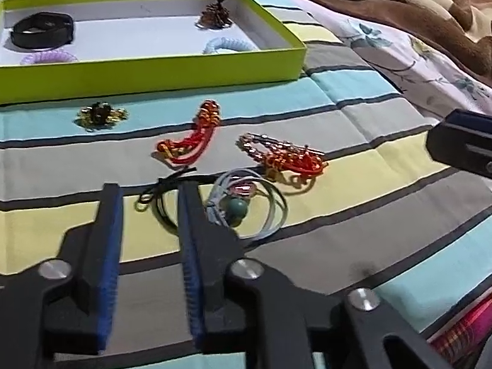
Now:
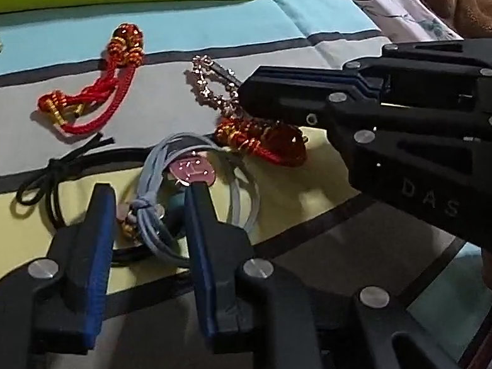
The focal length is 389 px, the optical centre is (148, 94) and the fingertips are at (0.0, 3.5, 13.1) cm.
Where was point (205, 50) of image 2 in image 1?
[261, 116]
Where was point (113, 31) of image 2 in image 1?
[200, 105]
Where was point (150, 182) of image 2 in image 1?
[217, 193]
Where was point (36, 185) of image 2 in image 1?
[150, 193]
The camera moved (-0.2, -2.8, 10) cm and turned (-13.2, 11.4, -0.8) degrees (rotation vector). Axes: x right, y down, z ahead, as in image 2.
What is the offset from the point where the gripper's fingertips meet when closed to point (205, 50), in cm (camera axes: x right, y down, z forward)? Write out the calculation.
Match in image 1: (261, 116)
Lens distortion: too large to triangulate
Depth ≈ 20.3 cm
Right of the camera = (x - centre x) · depth / focal length = (205 - 148) · 20.3 / 389 = 3.0 cm
Down from the camera = (y - centre y) · depth / focal length = (50 - 94) · 20.3 / 389 = -2.3 cm
From the fingertips = (right, down, depth) - fingertips = (3.0, -2.3, 20.3) - (0.0, 3.5, 13.1) = (3.0, -5.8, 7.2) cm
Between the fingers? no
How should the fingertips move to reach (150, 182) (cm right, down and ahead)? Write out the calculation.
Match in image 1: (217, 193)
Lens distortion: small
With the camera's turn undone = (217, 193) rotated by (13.2, -11.4, 0.8) degrees = (137, 101)
Parallax in y = 101 - 182 = -81 px
Pixels from centre = 101 - 94 = 7 px
Depth = (focal length · move down - pixels from centre · move ahead) / parallax = (389 · (-2.8) - 7 · 10) / (-81) = (-1089.2 - 70) / (-81) = -1159.2 / (-81) = 14.3 cm
Right of the camera = (x - centre x) · depth / focal length = (150 - 148) · 14.3 / 389 = 0.1 cm
Down from the camera = (y - centre y) · depth / focal length = (182 - 94) · 14.3 / 389 = 3.2 cm
From the fingertips = (right, down, depth) - fingertips = (0.1, 3.2, 14.3) - (0.0, 3.5, 13.1) = (0.1, -0.3, 1.2) cm
Between the fingers? maybe
